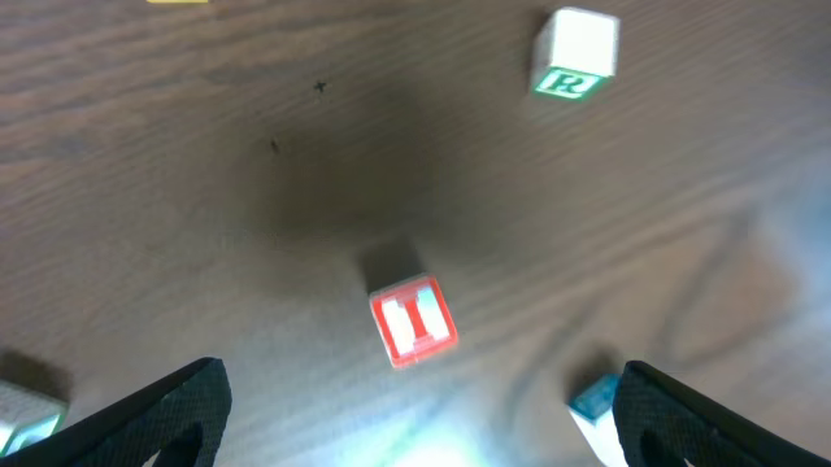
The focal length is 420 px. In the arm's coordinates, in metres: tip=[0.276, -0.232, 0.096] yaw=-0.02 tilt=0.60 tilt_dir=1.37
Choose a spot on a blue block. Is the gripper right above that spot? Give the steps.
Blue block: pixel (596, 397)
Where the gripper would land: (392, 340)
Offset right in the picture ≈ 0.099 m
Offset up in the picture ≈ -0.030 m
Picture right, in the arm's axes = (cos(yaw), sin(yaw)) = (cos(-0.02), sin(-0.02)) = (1.000, -0.020)
Picture up, in the arm's axes = (-sin(yaw), cos(yaw)) = (0.020, 1.000)
Move = offset right × picture right + offset up × picture up = 0.099 × (1.000, -0.020) + (-0.030) × (0.020, 1.000) = (0.098, -0.032) m
New position = tip + move = (0.276, -0.232) + (0.098, -0.032) = (0.374, -0.264) m
Distance to move = √(0.098² + (-0.032)²) = 0.103 m
Lined up (within 0.02 m)? 0.103 ≥ 0.02, so no
